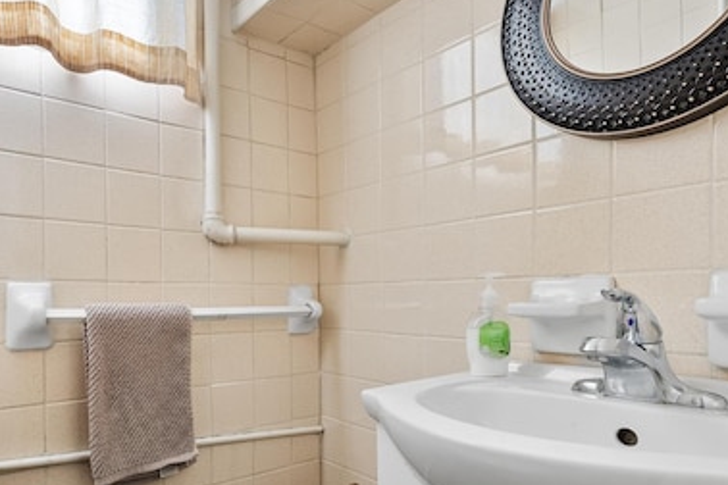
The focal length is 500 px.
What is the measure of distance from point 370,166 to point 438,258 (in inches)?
11.6

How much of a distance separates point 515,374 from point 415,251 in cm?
33

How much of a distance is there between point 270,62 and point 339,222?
1.42ft

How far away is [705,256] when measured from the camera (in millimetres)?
765

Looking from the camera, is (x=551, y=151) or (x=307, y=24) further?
(x=307, y=24)

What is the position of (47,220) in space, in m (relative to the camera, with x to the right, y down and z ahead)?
(-0.60, -0.04, 0.86)

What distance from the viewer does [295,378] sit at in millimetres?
1207

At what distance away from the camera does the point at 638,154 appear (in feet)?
2.76

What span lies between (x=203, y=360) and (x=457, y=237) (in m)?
0.60

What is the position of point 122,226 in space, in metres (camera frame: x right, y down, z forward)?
(-0.50, -0.03, 0.96)

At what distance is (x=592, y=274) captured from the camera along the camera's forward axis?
0.85 metres

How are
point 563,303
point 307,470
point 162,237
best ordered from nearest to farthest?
point 563,303 → point 162,237 → point 307,470

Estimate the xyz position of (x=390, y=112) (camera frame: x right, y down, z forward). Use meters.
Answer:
(0.04, -0.28, 1.18)

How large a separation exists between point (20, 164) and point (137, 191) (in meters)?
0.22

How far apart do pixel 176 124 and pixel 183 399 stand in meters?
0.60

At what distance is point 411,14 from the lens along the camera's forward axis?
1163 mm

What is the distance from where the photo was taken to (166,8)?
1.05 meters

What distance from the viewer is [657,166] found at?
82cm

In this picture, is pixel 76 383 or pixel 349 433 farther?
pixel 349 433

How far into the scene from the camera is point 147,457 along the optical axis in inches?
34.3

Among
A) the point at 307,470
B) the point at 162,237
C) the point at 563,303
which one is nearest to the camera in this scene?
the point at 563,303

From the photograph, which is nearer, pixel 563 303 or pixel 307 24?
pixel 563 303

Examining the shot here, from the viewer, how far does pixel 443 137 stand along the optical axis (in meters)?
1.07
